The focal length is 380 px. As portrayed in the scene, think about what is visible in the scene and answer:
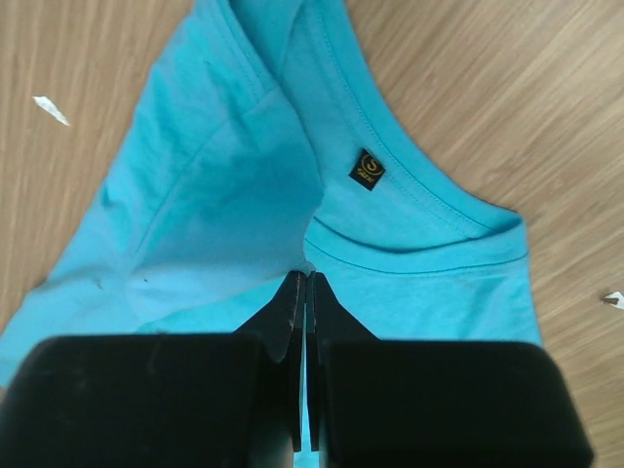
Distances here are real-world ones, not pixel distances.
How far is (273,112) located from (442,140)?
92 millimetres

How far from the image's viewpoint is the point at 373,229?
0.775 feet

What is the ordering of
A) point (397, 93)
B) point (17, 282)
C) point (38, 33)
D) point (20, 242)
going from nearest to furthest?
point (397, 93)
point (38, 33)
point (20, 242)
point (17, 282)

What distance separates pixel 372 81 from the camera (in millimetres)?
195

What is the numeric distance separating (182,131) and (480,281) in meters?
0.202

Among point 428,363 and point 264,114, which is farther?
point 264,114

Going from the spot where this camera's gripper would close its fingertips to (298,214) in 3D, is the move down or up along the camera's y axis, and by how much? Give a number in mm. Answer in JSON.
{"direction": "up", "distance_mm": 29}

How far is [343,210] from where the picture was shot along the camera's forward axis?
236mm

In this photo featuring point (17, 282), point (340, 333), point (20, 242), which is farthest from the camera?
point (17, 282)

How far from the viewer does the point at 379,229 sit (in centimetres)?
23.5

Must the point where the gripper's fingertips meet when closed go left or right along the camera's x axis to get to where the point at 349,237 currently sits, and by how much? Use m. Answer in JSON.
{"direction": "right", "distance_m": 0.026}

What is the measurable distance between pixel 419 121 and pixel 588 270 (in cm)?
12.7

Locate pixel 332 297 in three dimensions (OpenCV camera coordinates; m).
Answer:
(0.006, 0.019, 0.113)

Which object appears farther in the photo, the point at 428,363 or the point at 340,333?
the point at 340,333

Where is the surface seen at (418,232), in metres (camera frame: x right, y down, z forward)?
(0.063, -0.001, 0.228)

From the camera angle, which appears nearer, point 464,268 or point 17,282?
point 464,268

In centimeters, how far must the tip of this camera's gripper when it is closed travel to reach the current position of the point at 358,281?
11.6

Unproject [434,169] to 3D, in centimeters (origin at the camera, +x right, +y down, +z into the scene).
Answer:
(6.6, -3.5, 20.7)

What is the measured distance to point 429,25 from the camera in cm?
17.7

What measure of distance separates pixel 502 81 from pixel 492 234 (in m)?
0.081

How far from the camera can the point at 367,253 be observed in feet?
0.809

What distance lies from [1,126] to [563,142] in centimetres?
37.5

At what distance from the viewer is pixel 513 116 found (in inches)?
7.28

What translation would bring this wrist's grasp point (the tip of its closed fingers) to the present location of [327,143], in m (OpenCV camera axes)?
(0.011, -0.069, 0.068)

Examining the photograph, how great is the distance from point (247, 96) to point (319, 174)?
59 millimetres

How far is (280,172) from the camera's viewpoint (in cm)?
22.5

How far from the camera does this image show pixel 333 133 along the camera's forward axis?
0.213m
